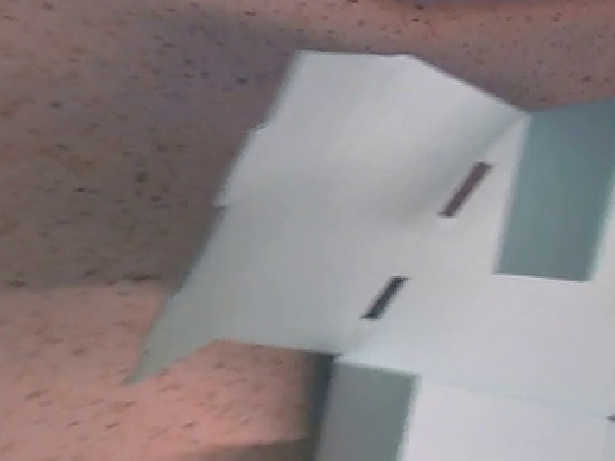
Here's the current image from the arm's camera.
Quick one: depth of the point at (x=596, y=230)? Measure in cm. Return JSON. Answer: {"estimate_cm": 15.0}
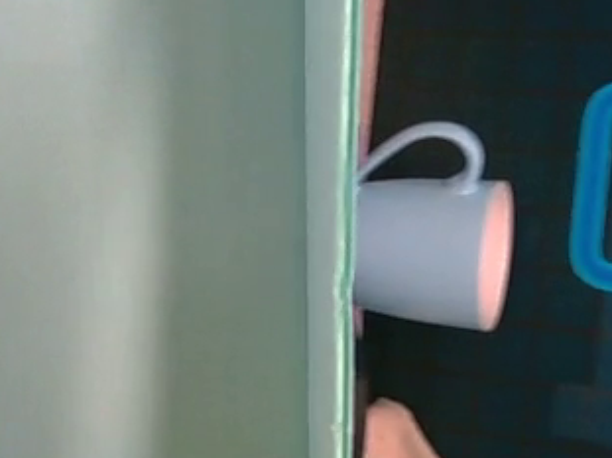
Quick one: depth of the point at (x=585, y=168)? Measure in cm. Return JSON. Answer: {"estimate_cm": 48.6}
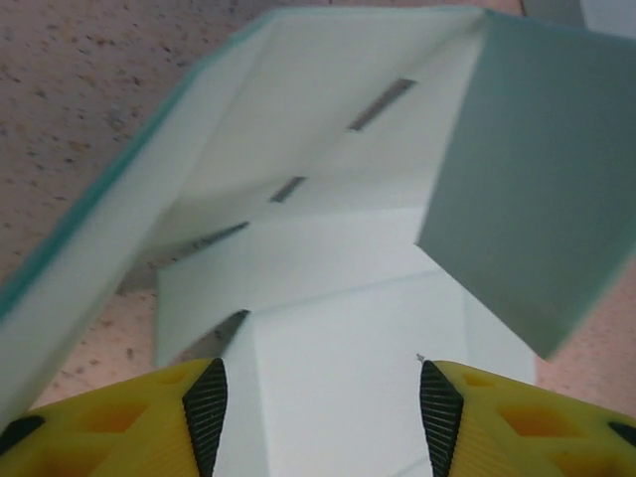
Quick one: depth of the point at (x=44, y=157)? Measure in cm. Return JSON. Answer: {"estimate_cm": 14.3}
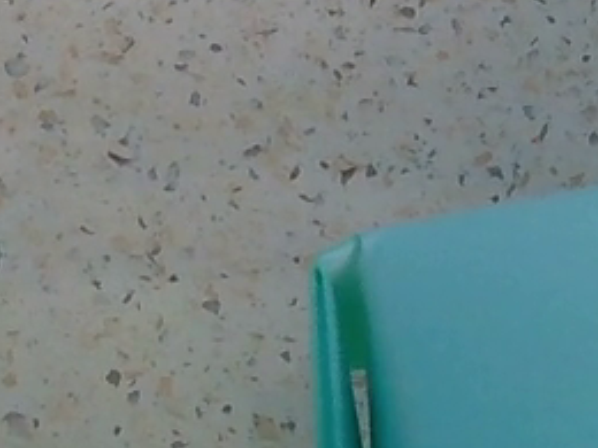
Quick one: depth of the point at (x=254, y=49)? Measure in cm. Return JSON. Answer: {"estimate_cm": 16.2}
